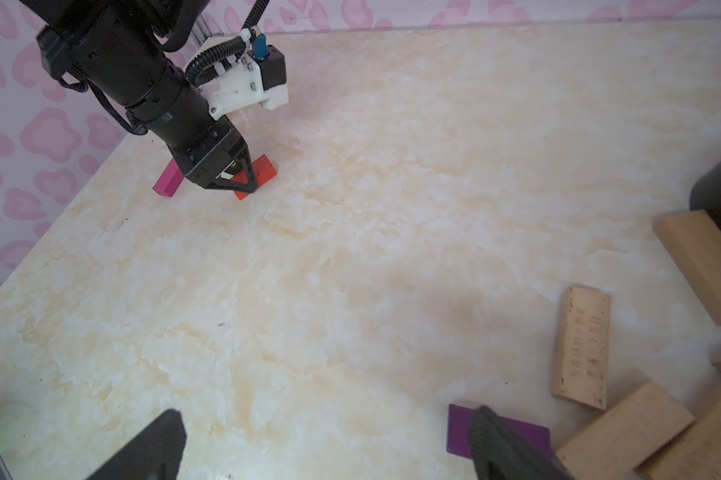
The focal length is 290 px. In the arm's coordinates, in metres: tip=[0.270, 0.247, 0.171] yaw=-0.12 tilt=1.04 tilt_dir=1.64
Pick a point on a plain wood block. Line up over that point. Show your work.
Plain wood block: pixel (649, 418)
Spot straight below the gripper: (385, 439)
Error right in the picture ≈ 0.161 m
Error up in the picture ≈ 0.010 m
Picture right, in the arm's axes = (cos(yaw), sin(yaw)) = (cos(-0.12), sin(-0.12)) = (0.993, -0.120)
Picture up, in the arm's axes = (-sin(yaw), cos(yaw)) = (0.120, 0.993)
Move = error right × picture right + error up × picture up = 0.161 × (0.993, -0.120) + 0.010 × (0.120, 0.993) = (0.161, -0.009) m
Goal = tip + move = (0.270, 0.247) + (0.161, -0.009) = (0.431, 0.238) m
Distance to move = √(0.161² + (-0.009)²) = 0.161 m
Lined up before moving (within 0.02 m)? 0.161 ≥ 0.02, so no
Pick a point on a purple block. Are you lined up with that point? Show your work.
Purple block: pixel (458, 434)
Spot straight below the gripper: (385, 439)
Error right in the picture ≈ 0.052 m
Error up in the picture ≈ 0.002 m
Picture right, in the arm's axes = (cos(yaw), sin(yaw)) = (cos(-0.12), sin(-0.12)) = (0.993, -0.120)
Picture up, in the arm's axes = (-sin(yaw), cos(yaw)) = (0.120, 0.993)
Move = error right × picture right + error up × picture up = 0.052 × (0.993, -0.120) + 0.002 × (0.120, 0.993) = (0.052, -0.004) m
Goal = tip + move = (0.270, 0.247) + (0.052, -0.004) = (0.322, 0.243) m
Distance to move = √(0.052² + (-0.004)²) = 0.052 m
Lined up (within 0.02 m)? 0.052 ≥ 0.02, so no
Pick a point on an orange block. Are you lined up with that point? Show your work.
Orange block: pixel (262, 159)
Spot straight below the gripper: (385, 439)
Error right in the picture ≈ -0.123 m
Error up in the picture ≈ 0.293 m
Picture right, in the arm's axes = (cos(yaw), sin(yaw)) = (cos(-0.12), sin(-0.12)) = (0.993, -0.120)
Picture up, in the arm's axes = (-sin(yaw), cos(yaw)) = (0.120, 0.993)
Move = error right × picture right + error up × picture up = -0.123 × (0.993, -0.120) + 0.293 × (0.120, 0.993) = (-0.087, 0.306) m
Goal = tip + move = (0.270, 0.247) + (-0.087, 0.306) = (0.183, 0.553) m
Distance to move = √((-0.087)² + 0.306²) = 0.318 m
Lined up (within 0.02 m)? 0.318 ≥ 0.02, so no
